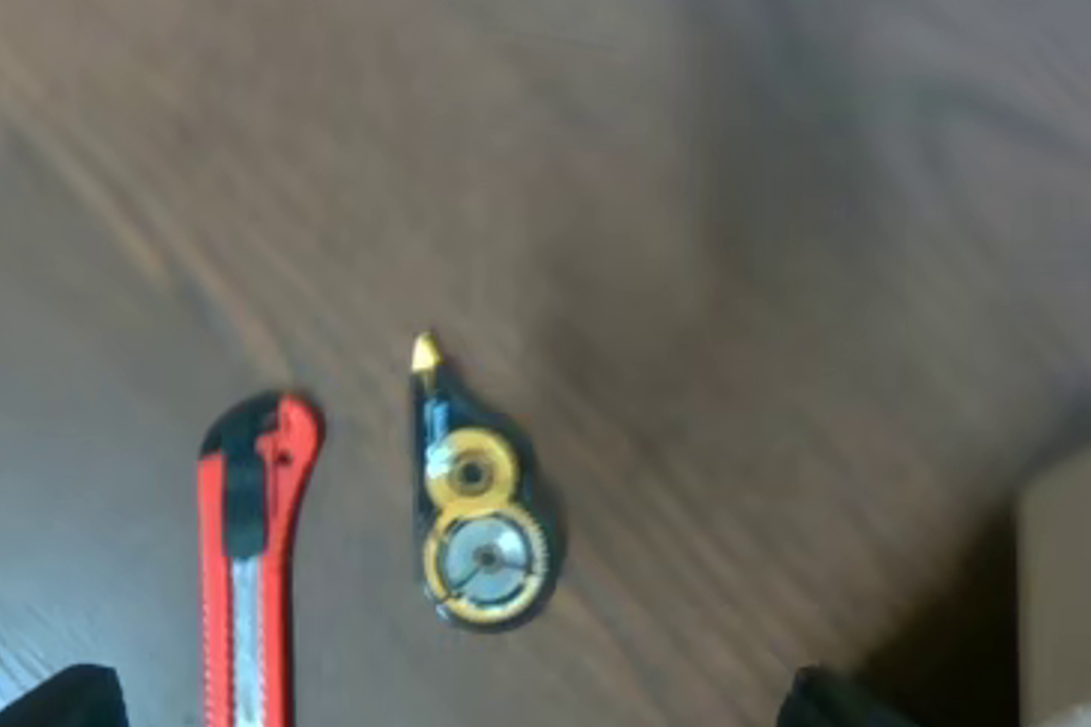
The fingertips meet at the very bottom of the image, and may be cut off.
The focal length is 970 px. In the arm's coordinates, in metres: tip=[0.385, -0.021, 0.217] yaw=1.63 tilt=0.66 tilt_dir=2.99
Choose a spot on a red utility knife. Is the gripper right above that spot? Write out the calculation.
Red utility knife: pixel (267, 435)
Spot straight below the gripper: (331, 607)
Gap right in the picture ≈ -0.022 m
Gap up in the picture ≈ 0.054 m
Picture right, in the arm's axes = (cos(yaw), sin(yaw)) = (cos(1.63), sin(1.63)) = (-0.059, 0.998)
Picture up, in the arm's axes = (-sin(yaw), cos(yaw)) = (-0.998, -0.059)
Move = gap right × picture right + gap up × picture up = -0.022 × (-0.059, 0.998) + 0.054 × (-0.998, -0.059) = (-0.053, -0.025) m
New position = tip + move = (0.385, -0.021) + (-0.053, -0.025) = (0.332, -0.046) m
Length of the move = √((-0.053)² + (-0.025)²) = 0.059 m
Lined up (within 0.02 m)? 0.059 ≥ 0.02, so no
